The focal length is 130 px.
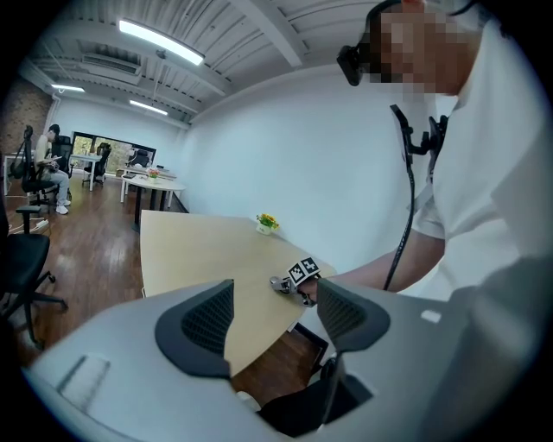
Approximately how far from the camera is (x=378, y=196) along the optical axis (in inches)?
29.96

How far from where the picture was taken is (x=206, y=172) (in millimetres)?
2201

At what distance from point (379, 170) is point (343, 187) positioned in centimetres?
29.4

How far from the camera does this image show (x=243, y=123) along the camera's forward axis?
165.3 centimetres

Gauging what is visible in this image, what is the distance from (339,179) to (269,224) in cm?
66.8

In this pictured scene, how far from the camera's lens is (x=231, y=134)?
5.942 feet

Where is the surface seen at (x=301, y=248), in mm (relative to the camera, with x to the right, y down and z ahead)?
(204, 234, 1075)

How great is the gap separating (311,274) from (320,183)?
2.625 ft

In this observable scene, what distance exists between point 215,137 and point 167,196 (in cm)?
213.8

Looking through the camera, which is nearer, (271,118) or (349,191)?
(349,191)

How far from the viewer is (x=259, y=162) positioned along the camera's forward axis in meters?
1.401

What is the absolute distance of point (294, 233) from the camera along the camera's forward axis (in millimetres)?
1125

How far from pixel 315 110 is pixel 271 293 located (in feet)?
4.958

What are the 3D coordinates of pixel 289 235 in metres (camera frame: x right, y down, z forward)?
(0.107, 0.131, 1.146)

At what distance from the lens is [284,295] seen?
0.476 m

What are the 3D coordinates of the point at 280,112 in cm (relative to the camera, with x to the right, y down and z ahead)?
(3.0, -126.5, 126.7)

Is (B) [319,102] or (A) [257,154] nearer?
(B) [319,102]

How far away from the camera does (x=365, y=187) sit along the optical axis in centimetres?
81.1

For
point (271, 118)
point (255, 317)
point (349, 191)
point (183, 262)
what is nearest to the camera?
point (255, 317)

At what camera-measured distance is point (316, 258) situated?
98.5cm

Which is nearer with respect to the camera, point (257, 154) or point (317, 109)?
point (317, 109)

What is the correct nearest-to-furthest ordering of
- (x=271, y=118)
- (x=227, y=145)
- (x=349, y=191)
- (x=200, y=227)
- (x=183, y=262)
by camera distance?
1. (x=183, y=262)
2. (x=200, y=227)
3. (x=349, y=191)
4. (x=271, y=118)
5. (x=227, y=145)

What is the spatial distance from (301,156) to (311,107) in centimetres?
57.3
